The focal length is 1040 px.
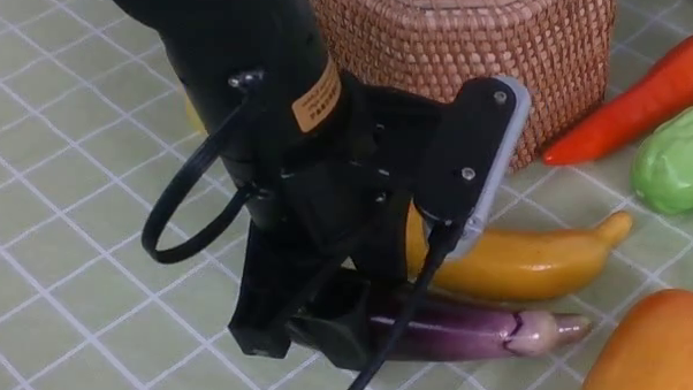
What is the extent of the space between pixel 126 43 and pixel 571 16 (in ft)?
1.105

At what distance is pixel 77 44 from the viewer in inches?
30.08

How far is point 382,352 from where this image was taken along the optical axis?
1.517 ft

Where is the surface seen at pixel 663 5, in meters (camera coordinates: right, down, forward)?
(0.225, -0.135, 0.736)

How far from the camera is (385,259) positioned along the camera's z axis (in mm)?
461

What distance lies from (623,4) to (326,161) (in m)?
0.401

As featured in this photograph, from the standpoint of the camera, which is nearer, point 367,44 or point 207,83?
point 207,83

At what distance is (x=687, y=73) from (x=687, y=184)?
96mm

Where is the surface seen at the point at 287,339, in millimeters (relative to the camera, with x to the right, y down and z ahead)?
(-25, 62, 444)

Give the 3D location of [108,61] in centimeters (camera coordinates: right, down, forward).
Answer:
(-16.5, -9.2, 74.6)

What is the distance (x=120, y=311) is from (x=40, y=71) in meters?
0.239

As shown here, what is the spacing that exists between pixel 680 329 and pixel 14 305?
35.8 centimetres

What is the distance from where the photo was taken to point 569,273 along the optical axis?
1.760 feet

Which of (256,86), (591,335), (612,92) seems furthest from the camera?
(612,92)

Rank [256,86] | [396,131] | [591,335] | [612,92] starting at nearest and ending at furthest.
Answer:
[256,86] < [396,131] < [591,335] < [612,92]

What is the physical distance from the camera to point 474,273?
530 millimetres

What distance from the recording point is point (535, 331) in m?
0.506

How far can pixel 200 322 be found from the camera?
56.7 cm

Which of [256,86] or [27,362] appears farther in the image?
[27,362]

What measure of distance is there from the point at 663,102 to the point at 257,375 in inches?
11.58

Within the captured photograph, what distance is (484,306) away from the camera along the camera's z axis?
1.677 feet

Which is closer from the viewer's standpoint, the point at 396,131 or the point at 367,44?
the point at 396,131

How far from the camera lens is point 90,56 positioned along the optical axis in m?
0.753
